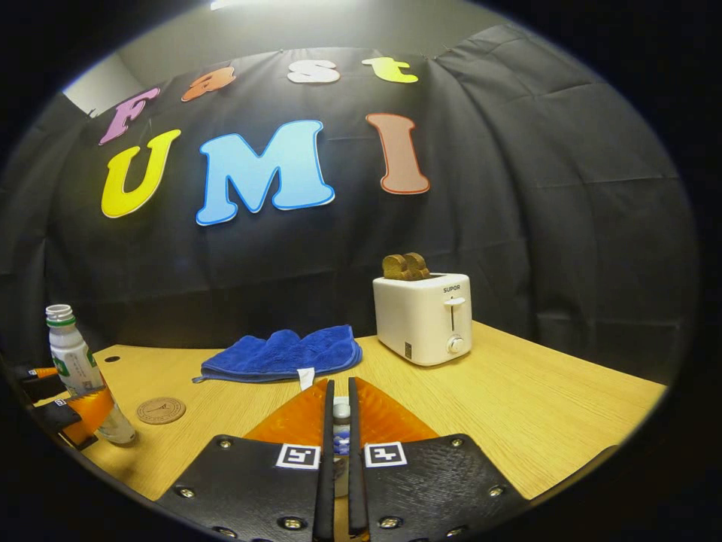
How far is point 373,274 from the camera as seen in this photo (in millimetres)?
662

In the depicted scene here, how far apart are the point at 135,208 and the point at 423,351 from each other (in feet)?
2.92

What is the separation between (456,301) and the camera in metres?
0.38

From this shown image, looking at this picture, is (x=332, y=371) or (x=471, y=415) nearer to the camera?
(x=471, y=415)

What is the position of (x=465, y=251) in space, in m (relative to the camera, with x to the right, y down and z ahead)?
(0.343, -0.074, 0.728)

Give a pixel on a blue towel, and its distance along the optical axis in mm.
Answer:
(283,354), 419 mm

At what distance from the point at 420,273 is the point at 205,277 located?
1.800ft

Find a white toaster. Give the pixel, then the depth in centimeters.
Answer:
[424,316], 38.8 centimeters

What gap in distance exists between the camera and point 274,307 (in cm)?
59.8

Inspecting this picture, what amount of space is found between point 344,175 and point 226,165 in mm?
363

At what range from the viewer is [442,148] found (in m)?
0.74

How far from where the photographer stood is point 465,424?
0.672ft

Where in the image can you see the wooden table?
[528, 406]

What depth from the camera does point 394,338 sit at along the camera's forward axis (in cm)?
48.1

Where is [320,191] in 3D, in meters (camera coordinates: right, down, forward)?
(-0.108, -0.253, 0.632)

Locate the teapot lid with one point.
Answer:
(341, 430)

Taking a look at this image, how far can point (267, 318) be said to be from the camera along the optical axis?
0.59 meters

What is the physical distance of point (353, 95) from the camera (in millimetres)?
693

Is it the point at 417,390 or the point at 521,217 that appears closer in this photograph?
the point at 417,390

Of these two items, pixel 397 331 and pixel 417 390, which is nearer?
pixel 417 390

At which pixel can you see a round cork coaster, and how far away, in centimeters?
[161, 410], 21.0 centimeters

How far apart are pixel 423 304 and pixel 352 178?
47.2cm
